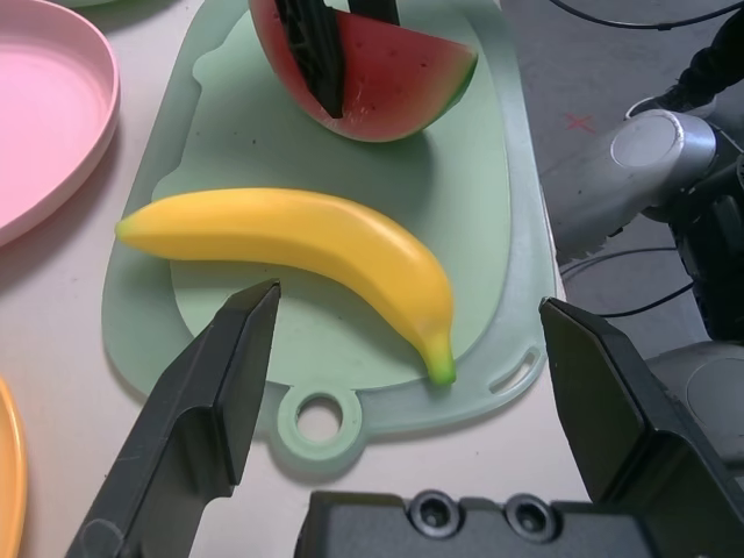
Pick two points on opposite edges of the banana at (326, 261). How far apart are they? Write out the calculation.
Real span ~ 14.0 cm
Edge pixels: (178, 195), (452, 318)
Apparent span = sqrt((452 - 178)**2 + (318 - 195)**2) = 300 px
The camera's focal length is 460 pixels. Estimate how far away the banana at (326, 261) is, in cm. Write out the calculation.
Depth = focal length * real span / apparent span = 460 * 14.0 / 300 = 21.5 cm
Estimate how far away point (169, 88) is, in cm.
29.0
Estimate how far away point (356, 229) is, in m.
0.21
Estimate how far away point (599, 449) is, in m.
0.09
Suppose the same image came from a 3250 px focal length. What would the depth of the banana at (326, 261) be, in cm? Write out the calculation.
Depth = focal length * real span / apparent span = 3250 * 14.0 / 300 = 151.7 cm
